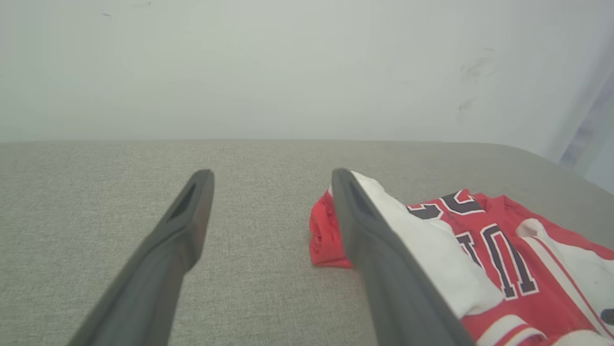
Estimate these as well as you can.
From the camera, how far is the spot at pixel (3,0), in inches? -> 16.9
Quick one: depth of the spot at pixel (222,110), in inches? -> 25.2
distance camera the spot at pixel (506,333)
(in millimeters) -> 200
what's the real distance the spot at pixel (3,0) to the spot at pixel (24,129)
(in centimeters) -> 24.2
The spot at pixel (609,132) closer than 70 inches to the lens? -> Yep.
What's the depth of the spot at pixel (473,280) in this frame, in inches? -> 8.4
